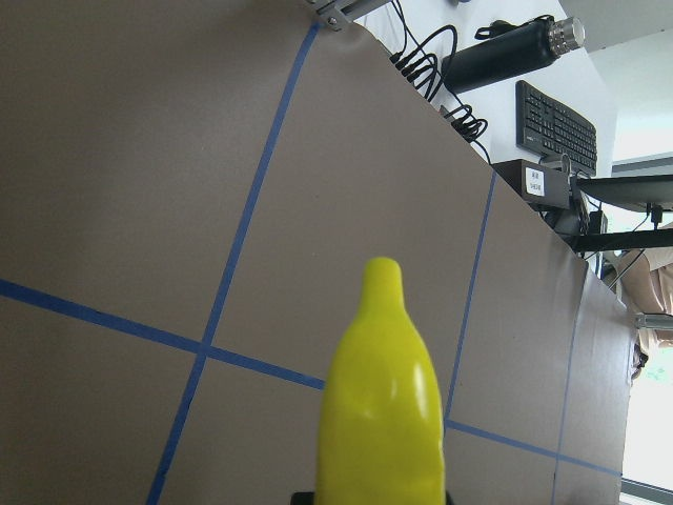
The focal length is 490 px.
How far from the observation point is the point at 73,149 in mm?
358

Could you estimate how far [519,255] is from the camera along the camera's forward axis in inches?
32.96

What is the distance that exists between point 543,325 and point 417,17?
0.59 m

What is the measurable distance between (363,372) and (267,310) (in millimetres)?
319

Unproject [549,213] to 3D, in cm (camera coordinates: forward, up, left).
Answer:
(110.6, 9.4, -48.3)

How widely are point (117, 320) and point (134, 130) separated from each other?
150mm

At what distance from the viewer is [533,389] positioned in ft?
2.82

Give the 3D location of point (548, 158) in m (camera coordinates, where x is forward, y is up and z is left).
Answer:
(1.151, 0.227, -0.500)

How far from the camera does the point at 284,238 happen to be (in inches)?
19.25

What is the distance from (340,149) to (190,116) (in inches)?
7.07

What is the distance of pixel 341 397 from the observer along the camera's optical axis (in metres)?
0.16

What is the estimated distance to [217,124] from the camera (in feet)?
1.45

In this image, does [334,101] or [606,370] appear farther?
[606,370]

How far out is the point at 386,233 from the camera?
597 millimetres

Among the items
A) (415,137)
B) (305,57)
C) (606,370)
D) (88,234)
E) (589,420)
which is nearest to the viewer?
(88,234)

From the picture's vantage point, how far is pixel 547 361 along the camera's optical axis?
2.959 feet

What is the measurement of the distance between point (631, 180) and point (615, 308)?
0.40 m

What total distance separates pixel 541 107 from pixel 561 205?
244 mm

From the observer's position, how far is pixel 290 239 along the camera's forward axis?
0.49 metres

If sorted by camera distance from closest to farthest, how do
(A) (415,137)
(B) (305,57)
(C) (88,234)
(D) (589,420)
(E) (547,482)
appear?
1. (C) (88,234)
2. (B) (305,57)
3. (A) (415,137)
4. (E) (547,482)
5. (D) (589,420)

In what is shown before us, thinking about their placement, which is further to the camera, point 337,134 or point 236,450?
point 337,134

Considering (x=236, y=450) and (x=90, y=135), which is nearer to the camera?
(x=90, y=135)

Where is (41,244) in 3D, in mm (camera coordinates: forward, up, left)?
(342, 7, 207)
